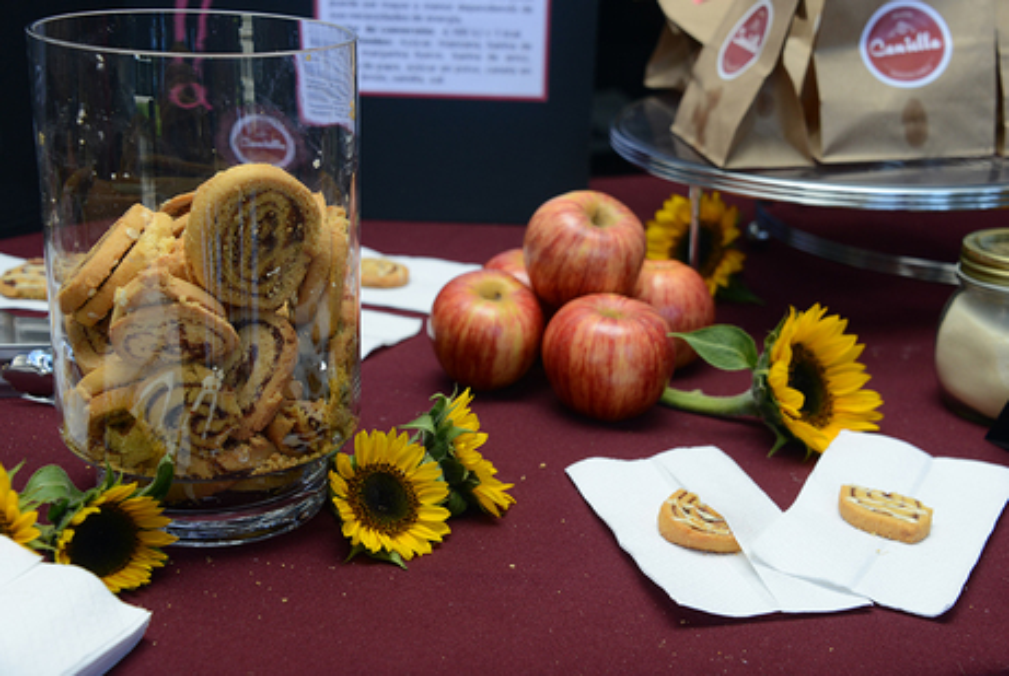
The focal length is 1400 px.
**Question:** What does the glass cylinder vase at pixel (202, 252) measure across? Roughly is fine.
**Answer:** Approximately 0.15m.

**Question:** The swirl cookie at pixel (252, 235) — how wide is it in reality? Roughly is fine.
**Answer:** I'd put it at 0.07m.

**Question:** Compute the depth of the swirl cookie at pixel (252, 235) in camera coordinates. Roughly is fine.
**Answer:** 0.67m from the camera.

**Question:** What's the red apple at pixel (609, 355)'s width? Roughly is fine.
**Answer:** Somewhere near 0.08m.

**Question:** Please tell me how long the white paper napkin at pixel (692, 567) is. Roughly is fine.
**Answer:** It's about 0.17m long.

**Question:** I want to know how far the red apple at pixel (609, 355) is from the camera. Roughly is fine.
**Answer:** I'd estimate 0.87m.

